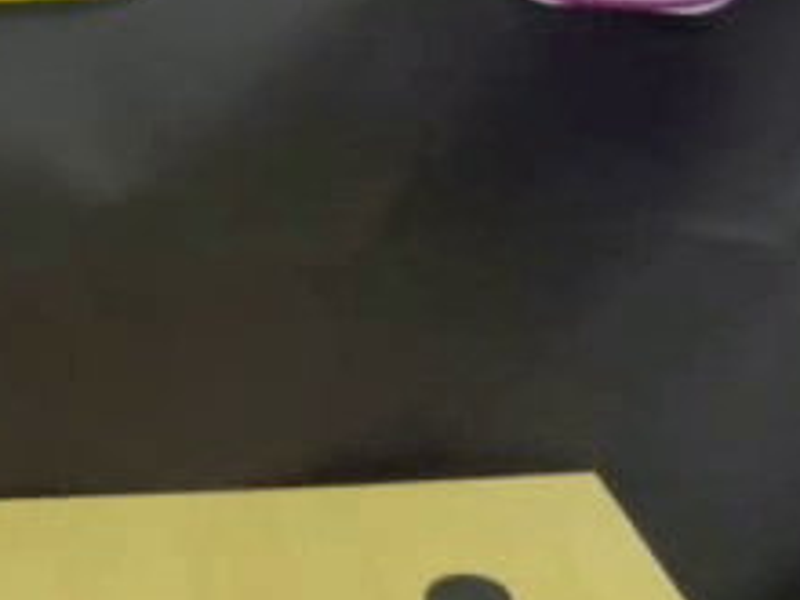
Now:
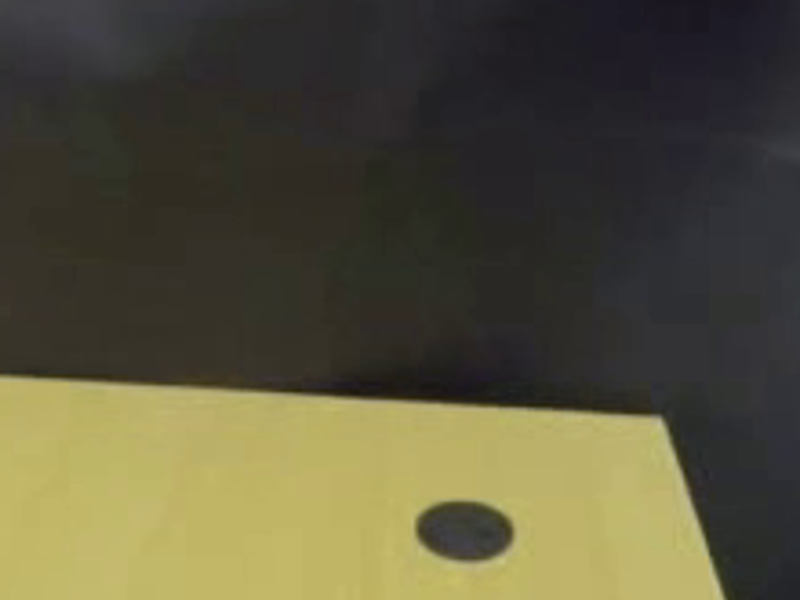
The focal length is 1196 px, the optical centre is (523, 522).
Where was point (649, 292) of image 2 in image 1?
[581, 363]
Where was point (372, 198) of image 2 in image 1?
[336, 298]
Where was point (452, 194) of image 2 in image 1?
[410, 290]
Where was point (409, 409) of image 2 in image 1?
[380, 491]
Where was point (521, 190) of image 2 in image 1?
[473, 282]
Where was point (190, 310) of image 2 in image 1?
[160, 417]
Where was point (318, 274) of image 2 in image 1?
[284, 373]
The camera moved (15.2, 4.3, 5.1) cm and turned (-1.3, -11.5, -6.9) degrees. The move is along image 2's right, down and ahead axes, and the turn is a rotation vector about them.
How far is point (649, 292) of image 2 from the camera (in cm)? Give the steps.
Same point in image 1: (581, 363)
Lens distortion: too large to triangulate
Depth ≈ 79.2 cm
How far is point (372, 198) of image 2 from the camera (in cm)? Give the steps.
Same point in image 1: (336, 298)
Lens distortion: too large to triangulate
Depth ≈ 74.0 cm
